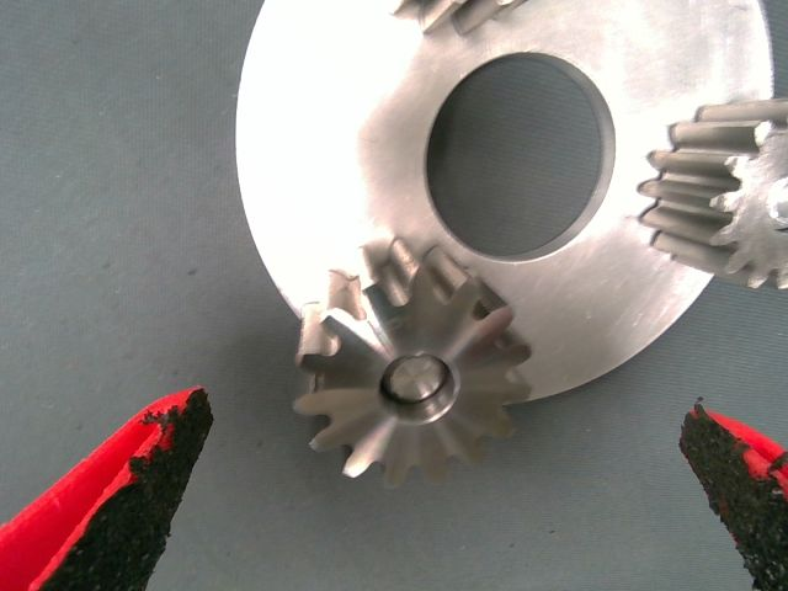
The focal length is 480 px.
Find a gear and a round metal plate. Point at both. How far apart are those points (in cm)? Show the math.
Gear: at (414, 356), depth ≈ 10.0 cm
Round metal plate: at (346, 86), depth ≈ 10.7 cm
Gap across the image ≈ 6.1 cm
Depth gap = 10.7 − 10.0 = 0.7 cm
Total distance = √(gap across the image² + depth gap²) = √(6.1² + 0.7²) = 6.1 cm
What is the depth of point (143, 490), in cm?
7.3
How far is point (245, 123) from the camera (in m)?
0.106
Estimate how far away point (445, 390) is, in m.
0.105
